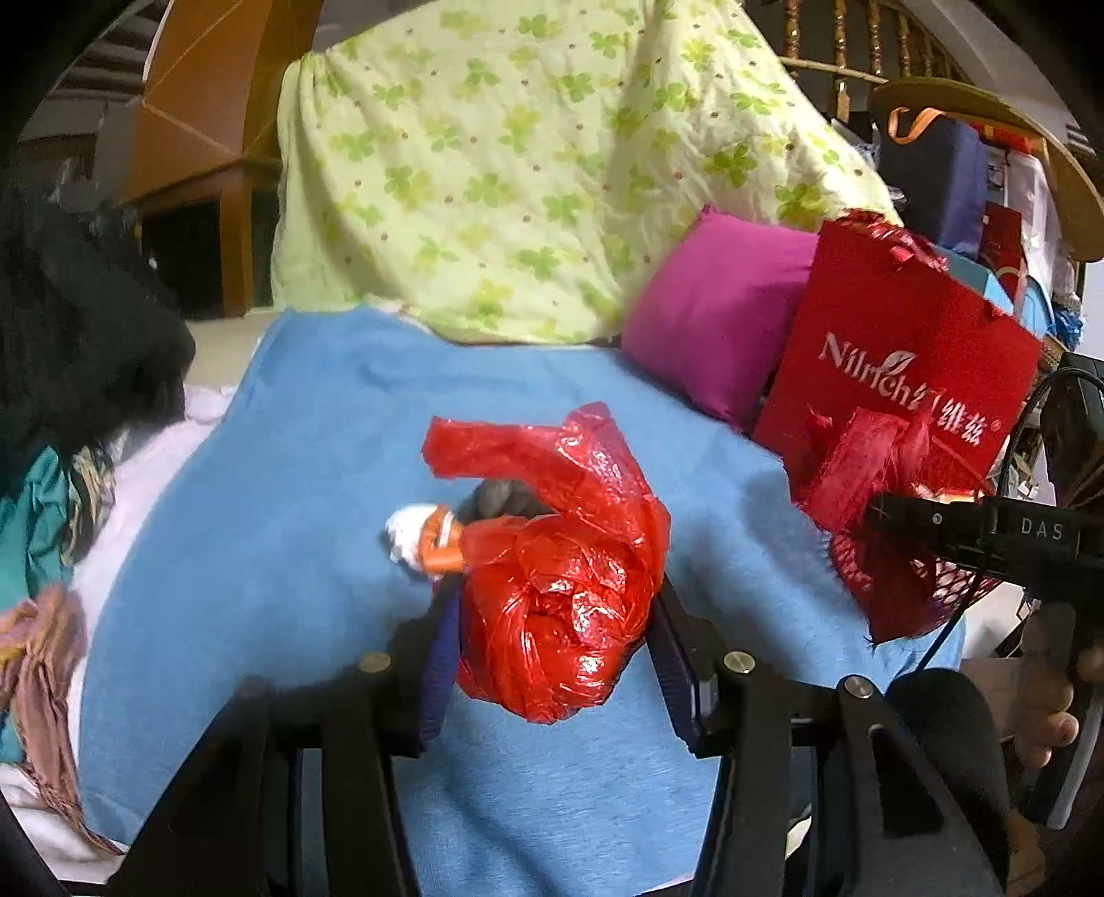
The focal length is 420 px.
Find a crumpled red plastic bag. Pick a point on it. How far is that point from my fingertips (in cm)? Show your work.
Where the fingertips would meet: at (549, 582), depth ≈ 13.1 cm
Crumpled red plastic bag: at (566, 594), depth ≈ 9.7 cm
Forward = object depth - fingertip depth = 9.7 - 13.1 = -3.4 cm
Right of the fingertips ≈ 0.4 cm
Down from the fingertips ≈ -0.6 cm
Total distance = √(forward² + right² + down²) = √((-3.4)² + 0.4² + (-0.6)²) = 3.5 cm
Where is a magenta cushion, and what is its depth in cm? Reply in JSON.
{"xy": [718, 311], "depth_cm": 56.5}
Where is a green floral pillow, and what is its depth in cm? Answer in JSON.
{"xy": [518, 173], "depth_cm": 85.8}
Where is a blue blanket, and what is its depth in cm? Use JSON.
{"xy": [277, 484], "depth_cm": 37.5}
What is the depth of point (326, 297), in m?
0.895
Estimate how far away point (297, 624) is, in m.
0.251
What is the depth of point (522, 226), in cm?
91.3
